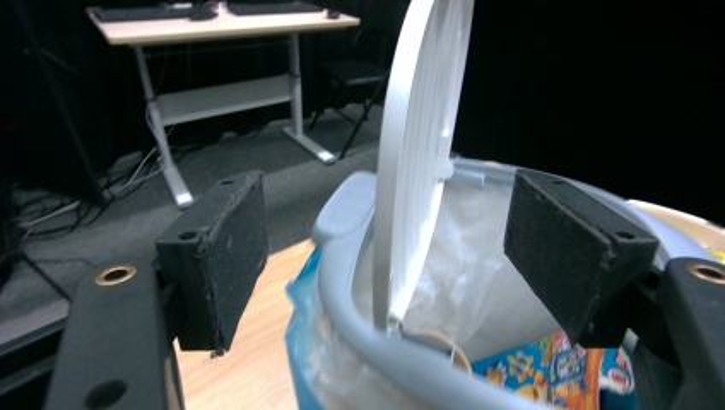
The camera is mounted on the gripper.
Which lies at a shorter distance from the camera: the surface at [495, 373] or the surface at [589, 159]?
The surface at [495, 373].

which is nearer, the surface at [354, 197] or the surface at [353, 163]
The surface at [354, 197].

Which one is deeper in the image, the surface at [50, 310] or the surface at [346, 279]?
The surface at [50, 310].

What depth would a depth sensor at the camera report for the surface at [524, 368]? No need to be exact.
11 inches.

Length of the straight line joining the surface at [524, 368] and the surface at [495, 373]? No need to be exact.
1 inch.

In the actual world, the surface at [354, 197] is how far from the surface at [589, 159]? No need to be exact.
32 inches.

